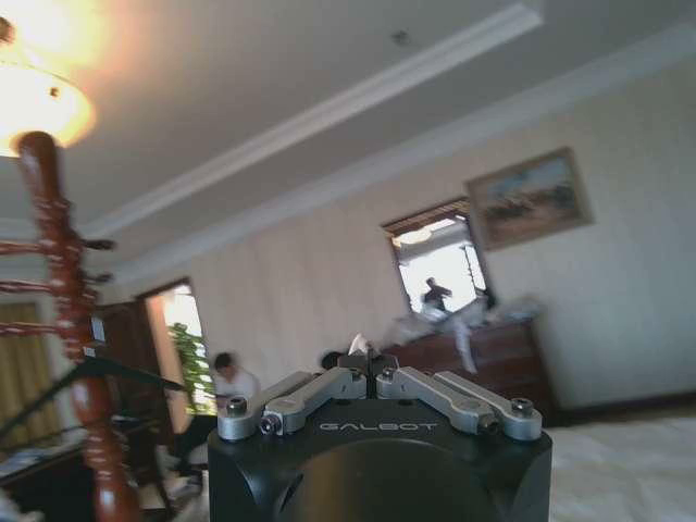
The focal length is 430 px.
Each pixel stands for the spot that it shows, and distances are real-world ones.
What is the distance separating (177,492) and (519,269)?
3.592m

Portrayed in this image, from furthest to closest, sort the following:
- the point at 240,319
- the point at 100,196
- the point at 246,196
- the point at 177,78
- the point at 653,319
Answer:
the point at 240,319, the point at 246,196, the point at 100,196, the point at 653,319, the point at 177,78

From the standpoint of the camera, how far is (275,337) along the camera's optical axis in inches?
167.61

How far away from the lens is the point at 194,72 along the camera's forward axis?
2.188 metres

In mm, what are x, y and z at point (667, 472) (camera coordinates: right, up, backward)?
(829, -534, -1085)

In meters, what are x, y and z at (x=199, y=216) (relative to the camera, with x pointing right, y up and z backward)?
(-1.378, 0.454, -4.083)

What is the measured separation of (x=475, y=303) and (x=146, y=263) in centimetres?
384.6

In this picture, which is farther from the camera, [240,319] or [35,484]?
[240,319]

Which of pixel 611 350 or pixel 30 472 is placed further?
pixel 611 350

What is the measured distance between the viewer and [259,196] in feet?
13.007

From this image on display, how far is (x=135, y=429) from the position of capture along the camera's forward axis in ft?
10.777

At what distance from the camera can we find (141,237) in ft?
13.992

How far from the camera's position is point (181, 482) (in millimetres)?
3971

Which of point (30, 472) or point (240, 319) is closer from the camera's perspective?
point (30, 472)

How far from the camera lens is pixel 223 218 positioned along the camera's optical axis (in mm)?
4325

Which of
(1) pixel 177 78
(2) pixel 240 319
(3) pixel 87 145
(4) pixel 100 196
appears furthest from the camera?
(2) pixel 240 319

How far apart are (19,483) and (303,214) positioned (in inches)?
112.37

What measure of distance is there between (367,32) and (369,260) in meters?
1.995

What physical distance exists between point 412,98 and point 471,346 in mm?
1758

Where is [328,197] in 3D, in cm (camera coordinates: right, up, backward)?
(-13.4, 62.7, -400.2)

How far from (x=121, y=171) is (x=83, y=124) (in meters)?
1.447

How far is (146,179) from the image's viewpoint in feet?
10.736

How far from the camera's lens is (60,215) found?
3.102 ft
